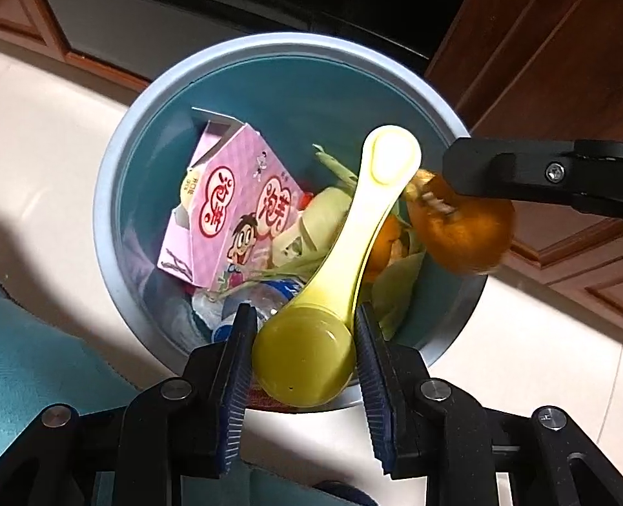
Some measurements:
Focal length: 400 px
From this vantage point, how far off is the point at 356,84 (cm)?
26.1

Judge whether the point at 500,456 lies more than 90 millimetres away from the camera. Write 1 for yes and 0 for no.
0

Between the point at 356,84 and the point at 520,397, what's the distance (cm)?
63.5

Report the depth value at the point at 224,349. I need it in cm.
9.8

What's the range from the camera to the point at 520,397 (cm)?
62.2

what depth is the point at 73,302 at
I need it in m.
0.581

